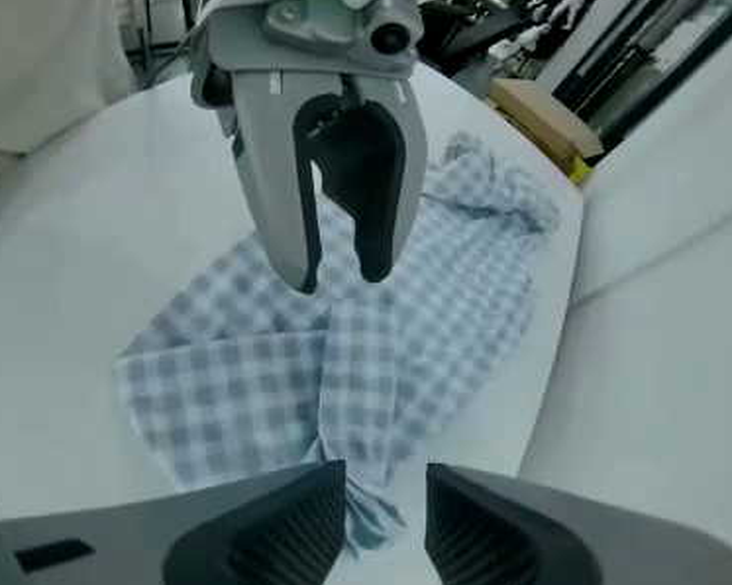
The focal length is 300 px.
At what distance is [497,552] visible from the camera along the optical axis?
57 millimetres

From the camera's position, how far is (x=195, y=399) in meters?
0.17

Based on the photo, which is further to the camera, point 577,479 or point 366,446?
point 577,479

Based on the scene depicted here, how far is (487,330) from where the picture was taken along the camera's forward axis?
10.60 inches

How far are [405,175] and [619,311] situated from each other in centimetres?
36.4

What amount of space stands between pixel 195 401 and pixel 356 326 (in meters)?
0.13

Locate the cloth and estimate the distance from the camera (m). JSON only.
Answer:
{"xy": [356, 497], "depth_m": 0.142}

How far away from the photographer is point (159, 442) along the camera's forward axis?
15.7cm

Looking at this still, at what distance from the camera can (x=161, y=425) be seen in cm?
16.2

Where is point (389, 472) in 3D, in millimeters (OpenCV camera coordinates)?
(16, 133, 196)

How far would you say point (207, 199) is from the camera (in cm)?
25.3

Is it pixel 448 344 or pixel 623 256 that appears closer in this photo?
pixel 448 344

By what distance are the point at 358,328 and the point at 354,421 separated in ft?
0.23

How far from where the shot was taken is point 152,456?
15.5cm

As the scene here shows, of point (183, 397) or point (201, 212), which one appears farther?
point (201, 212)

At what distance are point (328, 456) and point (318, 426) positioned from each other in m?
0.02

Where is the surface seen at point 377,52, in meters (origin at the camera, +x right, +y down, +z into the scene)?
(0.004, -0.116, 0.123)

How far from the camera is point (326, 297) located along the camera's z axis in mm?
241
